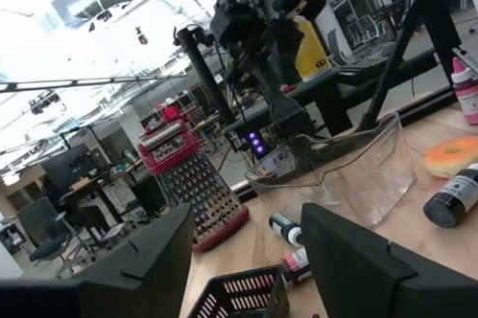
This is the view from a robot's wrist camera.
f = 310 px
Question: Tell me the gap between the fingertips and the black basket at (x=242, y=302).
Answer: around 34 cm

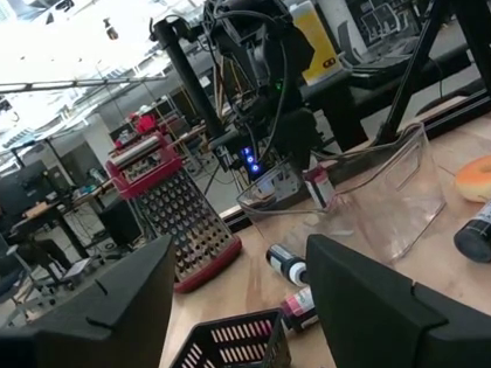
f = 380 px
Question: Tell me the gap between the fingertips and the black basket at (x=234, y=354).
Answer: around 33 cm

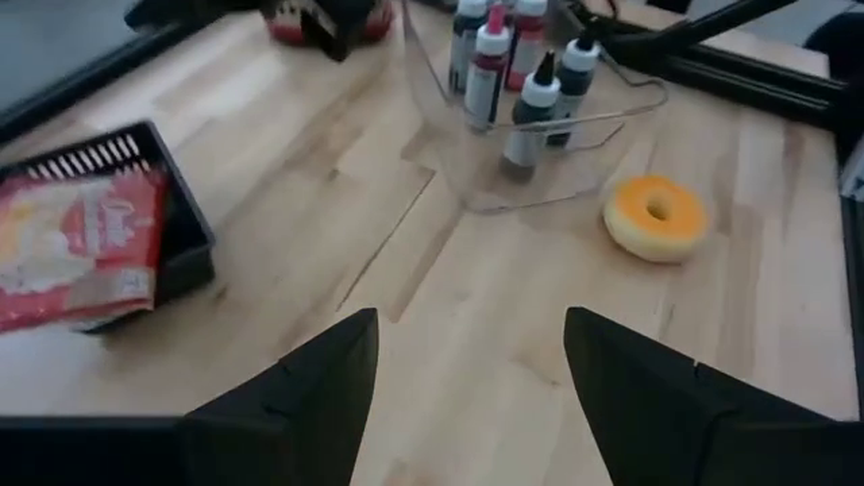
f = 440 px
Question: Tell me the gap between the fingertips and the basket at (x=127, y=149).
Answer: around 38 cm

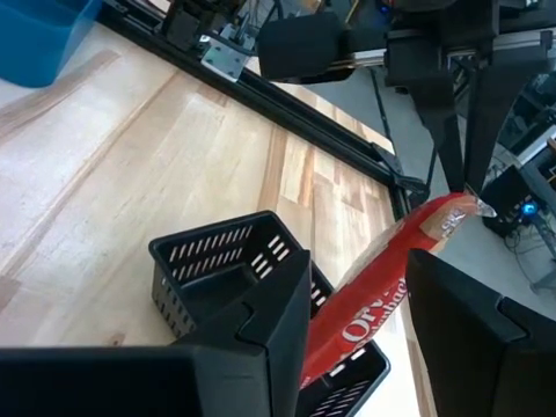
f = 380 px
Question: Tell me the gap between the fingertips and the basket at (x=213, y=258).
Answer: around 21 cm

